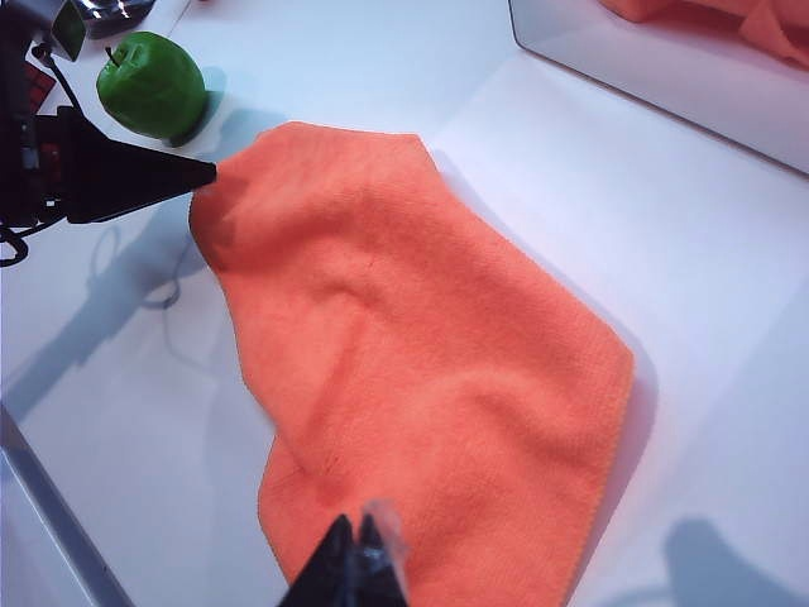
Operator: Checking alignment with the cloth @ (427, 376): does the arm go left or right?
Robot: right
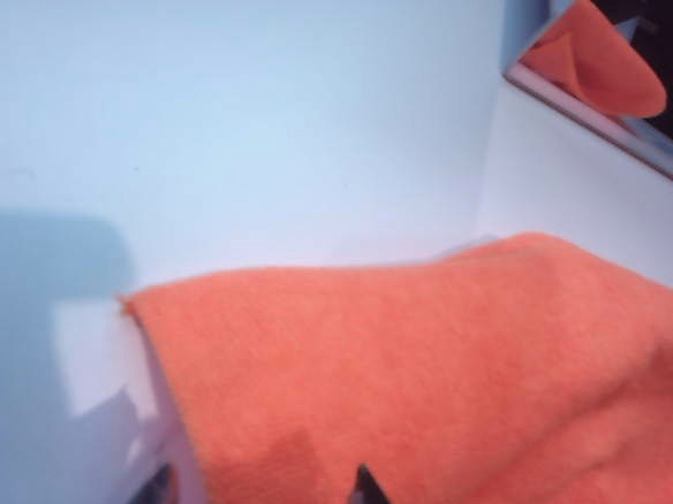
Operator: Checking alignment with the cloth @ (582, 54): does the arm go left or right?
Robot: right
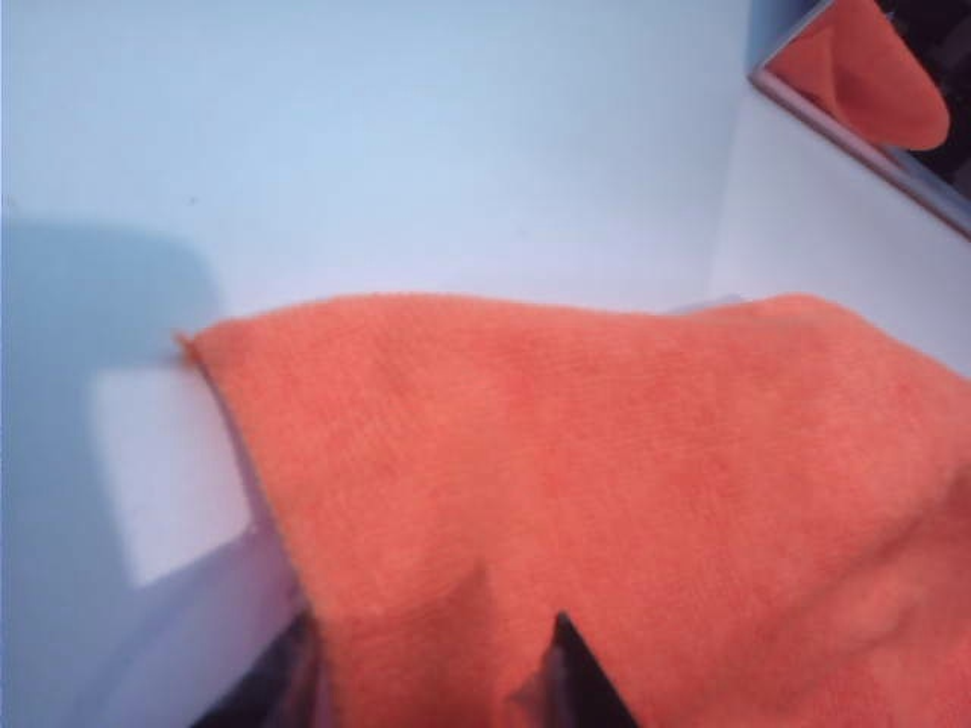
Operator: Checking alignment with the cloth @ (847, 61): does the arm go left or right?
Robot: right
